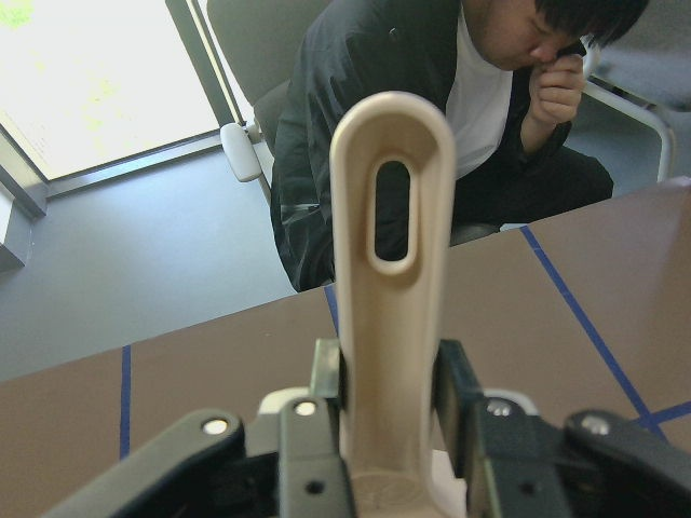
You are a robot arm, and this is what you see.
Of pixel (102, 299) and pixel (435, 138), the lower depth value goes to pixel (435, 138).
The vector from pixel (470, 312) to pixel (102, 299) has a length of one hundred fifty-seven centimetres.
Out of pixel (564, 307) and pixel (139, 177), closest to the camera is pixel (564, 307).
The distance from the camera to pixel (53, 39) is one hundred eighty-one centimetres.
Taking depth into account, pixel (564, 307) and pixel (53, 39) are two hundred two centimetres apart.
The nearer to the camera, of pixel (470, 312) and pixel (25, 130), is pixel (470, 312).
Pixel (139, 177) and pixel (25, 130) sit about forty-seven centimetres from each other.
